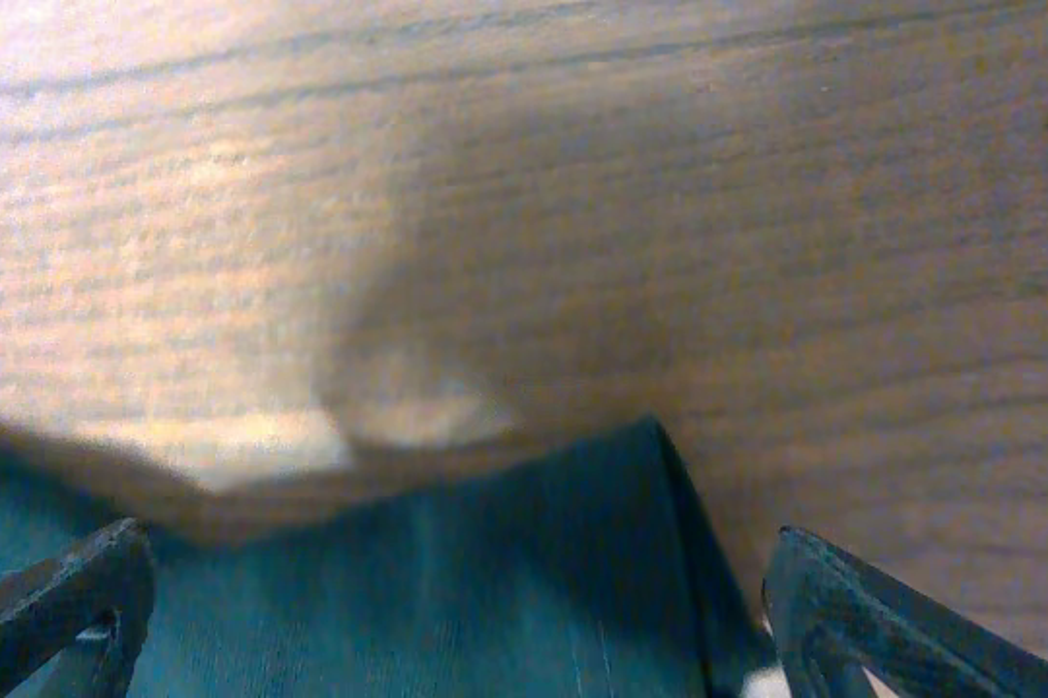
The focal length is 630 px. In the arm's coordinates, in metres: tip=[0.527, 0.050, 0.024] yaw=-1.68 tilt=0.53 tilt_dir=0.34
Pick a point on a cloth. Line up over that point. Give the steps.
Cloth: at (523, 582)
Where the gripper would land: (478, 551)
Offset right in the picture ≈ 0.008 m
Offset up in the picture ≈ -0.004 m
Picture right, in the arm's axes = (cos(yaw), sin(yaw)) = (cos(-1.68), sin(-1.68)) = (-0.109, -0.994)
Picture up, in the arm's axes = (-sin(yaw), cos(yaw)) = (0.994, -0.109)
Move = offset right × picture right + offset up × picture up = 0.008 × (-0.109, -0.994) + (-0.004) × (0.994, -0.109) = (-0.005, -0.008) m
Target = tip + move = (0.527, 0.050) + (-0.005, -0.008) = (0.522, 0.042) m
Distance to move = √((-0.005)² + (-0.008)²) = 0.009 m
Lined up before moving (within 0.02 m)? 0.009 < 0.02, so yes
